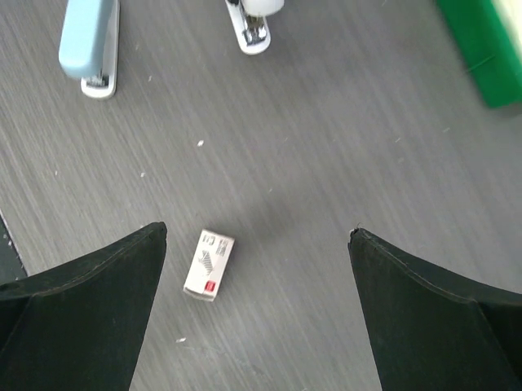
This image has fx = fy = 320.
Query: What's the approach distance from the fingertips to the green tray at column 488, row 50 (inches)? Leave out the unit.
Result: 8.9
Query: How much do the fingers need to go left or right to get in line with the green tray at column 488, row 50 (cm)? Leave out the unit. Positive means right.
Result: 22.3
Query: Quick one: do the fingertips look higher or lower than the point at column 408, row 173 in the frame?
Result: lower
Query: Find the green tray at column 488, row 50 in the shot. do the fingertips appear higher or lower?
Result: lower
